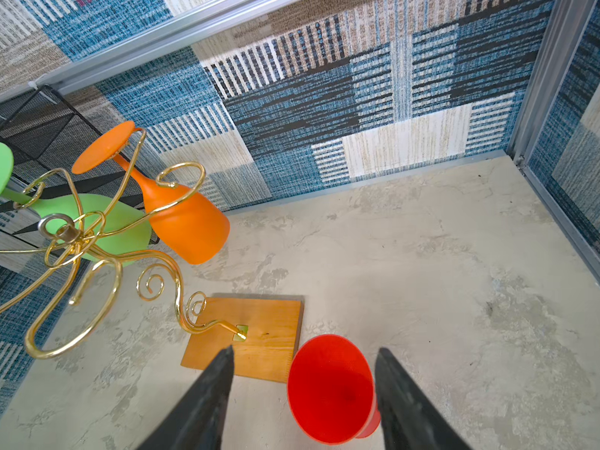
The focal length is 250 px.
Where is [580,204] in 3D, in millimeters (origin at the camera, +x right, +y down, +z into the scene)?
(476, -33, 420)

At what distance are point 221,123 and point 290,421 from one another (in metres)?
0.522

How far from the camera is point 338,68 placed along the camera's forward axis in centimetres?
44.7

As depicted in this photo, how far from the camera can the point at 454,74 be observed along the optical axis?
17.47 inches

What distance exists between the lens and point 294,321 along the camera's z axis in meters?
0.438

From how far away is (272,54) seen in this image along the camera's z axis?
1.423ft

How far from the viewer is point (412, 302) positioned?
0.412m

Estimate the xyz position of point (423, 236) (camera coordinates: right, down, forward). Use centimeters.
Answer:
(23.2, 1.9, 47.0)

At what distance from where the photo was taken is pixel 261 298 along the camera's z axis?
0.507 meters

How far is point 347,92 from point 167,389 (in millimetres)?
611

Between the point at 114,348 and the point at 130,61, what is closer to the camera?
the point at 130,61

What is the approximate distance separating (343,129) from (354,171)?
11.2 centimetres

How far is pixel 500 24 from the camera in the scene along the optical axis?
387 mm

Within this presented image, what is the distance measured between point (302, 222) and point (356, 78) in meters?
0.294

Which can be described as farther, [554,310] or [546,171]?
[546,171]

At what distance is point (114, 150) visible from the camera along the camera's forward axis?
251 mm

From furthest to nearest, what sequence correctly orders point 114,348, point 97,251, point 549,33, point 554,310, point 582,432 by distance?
point 114,348 > point 549,33 > point 554,310 > point 582,432 > point 97,251
